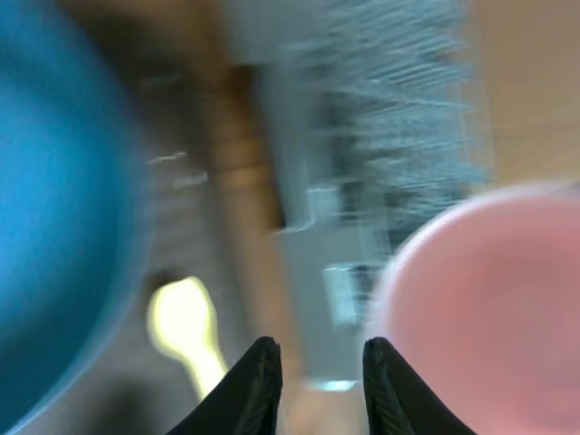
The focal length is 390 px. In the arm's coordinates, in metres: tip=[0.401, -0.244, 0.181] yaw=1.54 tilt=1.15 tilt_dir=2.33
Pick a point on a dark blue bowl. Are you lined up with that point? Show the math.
Dark blue bowl: pixel (39, 247)
Spot straight below the gripper: (21, 334)
Error right in the image ≈ 0.005 m
Error up in the image ≈ 0.043 m
Image right, in the arm's axes = (cos(yaw), sin(yaw)) = (cos(1.54), sin(1.54)) = (0.031, 1.000)
Image up, in the arm's axes = (-sin(yaw), cos(yaw)) = (-1.000, 0.031)
Move = error right × image right + error up × image up = 0.005 × (0.031, 1.000) + 0.043 × (-1.000, 0.031) = (-0.043, 0.006) m
New position = tip + move = (0.401, -0.244) + (-0.043, 0.006) = (0.358, -0.238) m
Distance to move = √((-0.043)² + 0.006²) = 0.043 m
Lined up (within 0.02 m)? 0.043 ≥ 0.02, so no
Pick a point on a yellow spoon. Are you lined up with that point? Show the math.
Yellow spoon: pixel (180, 309)
Spot straight below the gripper: (21, 334)
Error right in the image ≈ 0.095 m
Error up in the image ≈ 0.014 m
Image right, in the arm's axes = (cos(yaw), sin(yaw)) = (cos(1.54), sin(1.54)) = (0.031, 1.000)
Image up, in the arm's axes = (-sin(yaw), cos(yaw)) = (-1.000, 0.031)
Move = error right × image right + error up × image up = 0.095 × (0.031, 1.000) + 0.014 × (-1.000, 0.031) = (-0.011, 0.095) m
New position = tip + move = (0.401, -0.244) + (-0.011, 0.095) = (0.390, -0.149) m
Distance to move = √((-0.011)² + 0.095²) = 0.096 m
Lined up (within 0.02 m)? 0.096 ≥ 0.02, so no
